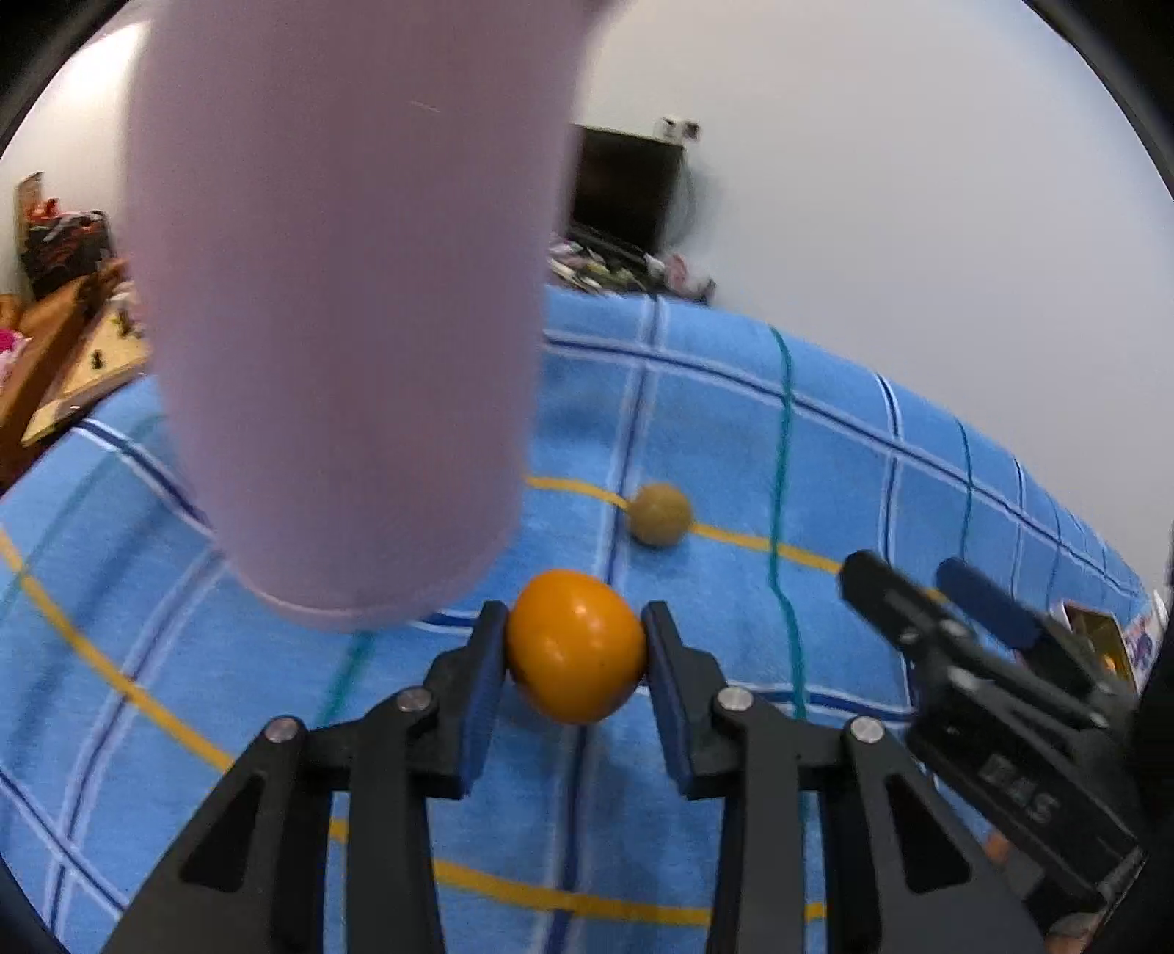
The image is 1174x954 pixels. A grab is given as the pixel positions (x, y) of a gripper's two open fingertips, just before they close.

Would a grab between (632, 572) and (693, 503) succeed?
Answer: Yes

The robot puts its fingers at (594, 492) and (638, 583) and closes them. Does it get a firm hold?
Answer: No

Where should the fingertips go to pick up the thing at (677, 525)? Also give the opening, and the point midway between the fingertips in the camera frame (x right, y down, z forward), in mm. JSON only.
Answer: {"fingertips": [[602, 503], [707, 551]], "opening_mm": 49, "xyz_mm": [33, 10, 185]}

